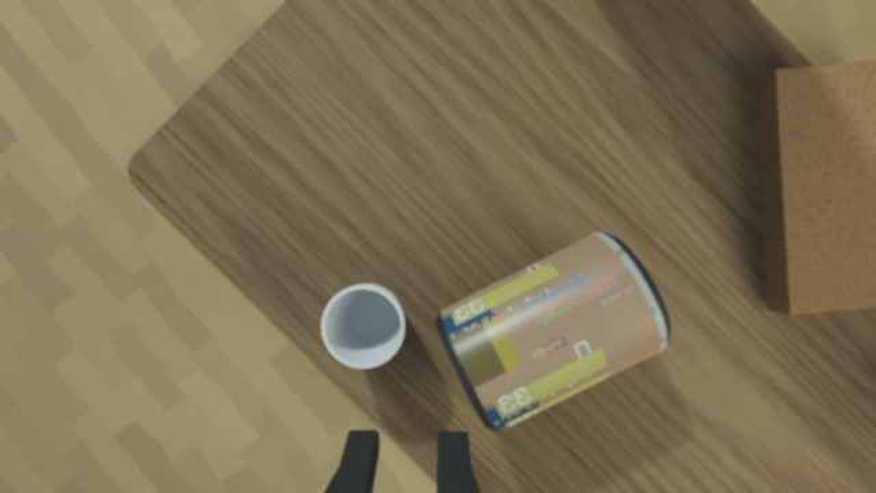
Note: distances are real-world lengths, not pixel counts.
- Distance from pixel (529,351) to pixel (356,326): 116 mm
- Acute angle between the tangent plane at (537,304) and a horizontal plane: 37°
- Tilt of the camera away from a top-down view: 2°
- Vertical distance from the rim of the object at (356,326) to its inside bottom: 43 mm
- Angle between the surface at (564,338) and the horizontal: 3°
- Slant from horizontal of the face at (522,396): 26°
